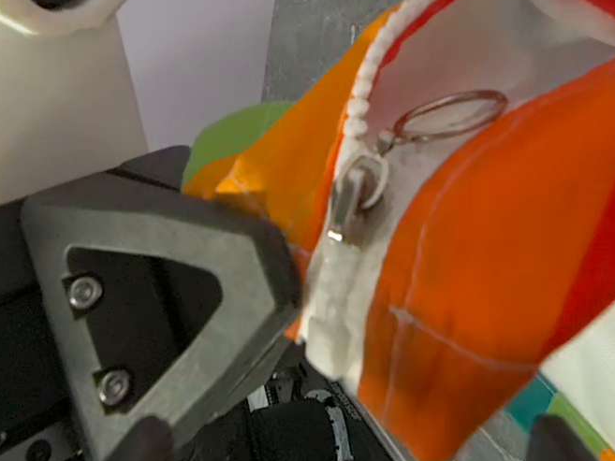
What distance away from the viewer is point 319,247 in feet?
0.38

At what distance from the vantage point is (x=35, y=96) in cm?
15.8

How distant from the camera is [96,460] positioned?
0.529 feet

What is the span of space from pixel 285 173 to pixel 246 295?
22 mm

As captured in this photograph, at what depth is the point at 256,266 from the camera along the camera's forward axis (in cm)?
11.7

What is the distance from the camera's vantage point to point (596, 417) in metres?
0.29

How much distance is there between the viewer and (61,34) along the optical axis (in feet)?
0.51

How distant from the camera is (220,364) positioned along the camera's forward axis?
0.430 feet

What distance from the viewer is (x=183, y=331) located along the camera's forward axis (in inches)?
6.30

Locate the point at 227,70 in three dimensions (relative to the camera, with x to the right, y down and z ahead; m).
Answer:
(-0.083, -0.163, 0.662)

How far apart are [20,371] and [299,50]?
444 millimetres

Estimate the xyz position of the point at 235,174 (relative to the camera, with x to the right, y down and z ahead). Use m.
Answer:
(-0.014, -0.012, 0.129)

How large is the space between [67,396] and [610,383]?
212 mm

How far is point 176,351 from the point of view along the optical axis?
15.7cm

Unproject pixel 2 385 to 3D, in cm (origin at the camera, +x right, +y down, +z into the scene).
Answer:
(-6.8, 3.1, 15.8)
